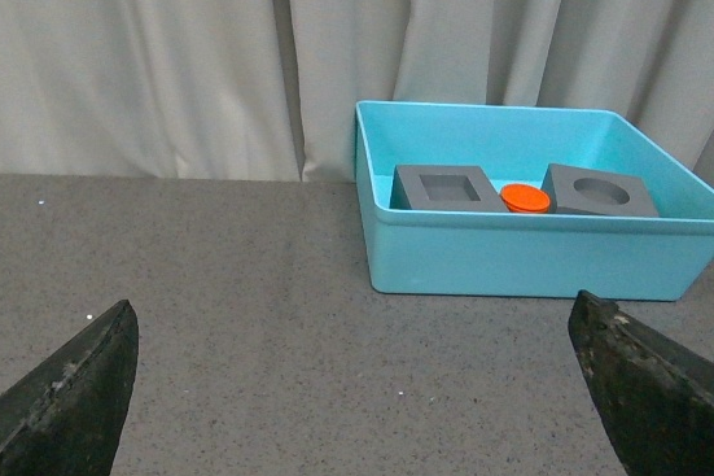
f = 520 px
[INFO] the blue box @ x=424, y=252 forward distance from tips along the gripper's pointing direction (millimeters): 296
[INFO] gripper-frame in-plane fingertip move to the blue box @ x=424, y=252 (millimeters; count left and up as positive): (-100, -184)
